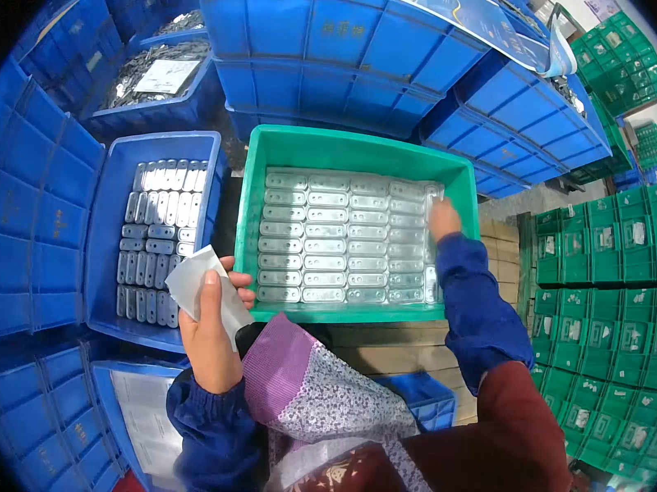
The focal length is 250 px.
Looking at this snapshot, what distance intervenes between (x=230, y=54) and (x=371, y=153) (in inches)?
15.02

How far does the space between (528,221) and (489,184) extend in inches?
17.76

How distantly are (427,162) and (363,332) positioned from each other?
541mm

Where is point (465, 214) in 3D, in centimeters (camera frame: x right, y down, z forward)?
(30.3, -7.3, 50.3)

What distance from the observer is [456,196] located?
546 mm

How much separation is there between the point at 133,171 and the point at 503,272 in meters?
1.390

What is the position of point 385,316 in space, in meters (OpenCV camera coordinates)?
(0.096, 0.120, 0.415)

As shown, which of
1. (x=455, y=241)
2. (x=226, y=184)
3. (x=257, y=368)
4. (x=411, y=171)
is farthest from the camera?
(x=226, y=184)

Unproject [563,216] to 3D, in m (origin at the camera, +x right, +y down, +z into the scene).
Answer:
(1.022, -0.147, 0.742)

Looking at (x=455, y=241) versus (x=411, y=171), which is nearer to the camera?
(x=455, y=241)

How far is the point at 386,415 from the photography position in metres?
0.315

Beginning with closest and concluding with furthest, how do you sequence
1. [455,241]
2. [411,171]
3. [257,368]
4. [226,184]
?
1. [257,368]
2. [455,241]
3. [411,171]
4. [226,184]

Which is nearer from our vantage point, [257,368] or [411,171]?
[257,368]

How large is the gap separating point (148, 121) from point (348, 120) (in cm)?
67.7

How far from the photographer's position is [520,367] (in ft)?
0.700

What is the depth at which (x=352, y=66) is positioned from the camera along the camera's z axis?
0.411 metres

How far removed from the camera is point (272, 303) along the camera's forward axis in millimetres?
529

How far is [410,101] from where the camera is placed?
1.601ft

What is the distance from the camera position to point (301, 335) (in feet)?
1.204

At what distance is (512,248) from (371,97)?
84.6 cm

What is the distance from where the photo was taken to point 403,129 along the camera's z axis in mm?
630

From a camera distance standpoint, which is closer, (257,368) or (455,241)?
(257,368)

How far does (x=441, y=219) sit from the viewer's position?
48.8 centimetres
